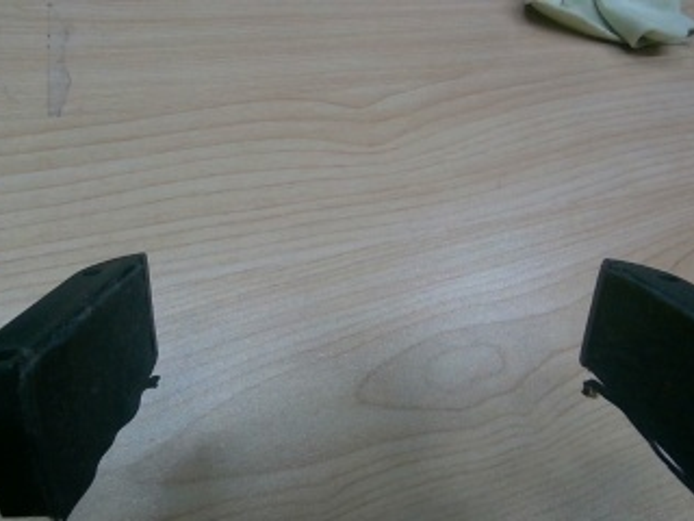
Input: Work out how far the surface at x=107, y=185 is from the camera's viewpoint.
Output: Maybe 163mm.
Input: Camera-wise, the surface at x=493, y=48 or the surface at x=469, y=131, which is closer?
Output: The surface at x=469, y=131 is closer.
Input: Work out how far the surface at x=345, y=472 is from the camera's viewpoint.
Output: The depth is 115mm.
